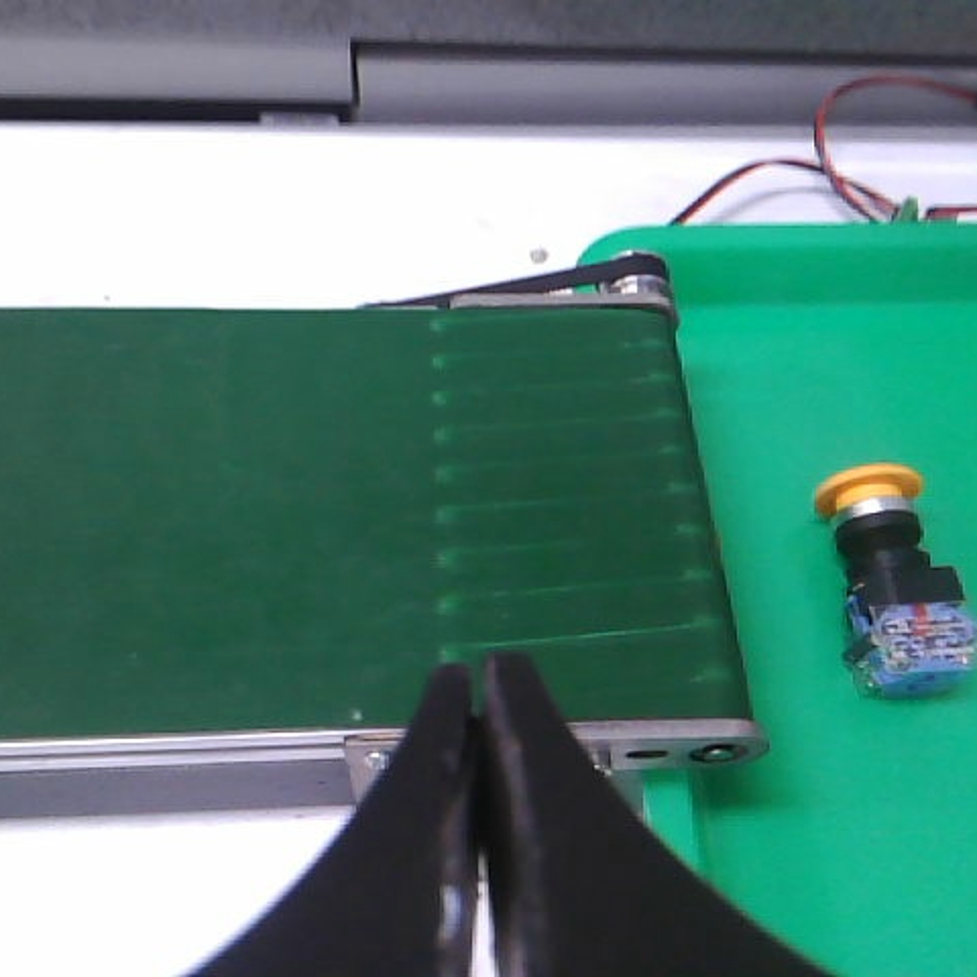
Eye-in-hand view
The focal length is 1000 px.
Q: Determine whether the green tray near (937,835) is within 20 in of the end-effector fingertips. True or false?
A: True
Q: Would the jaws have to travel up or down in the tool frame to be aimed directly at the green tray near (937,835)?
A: Down
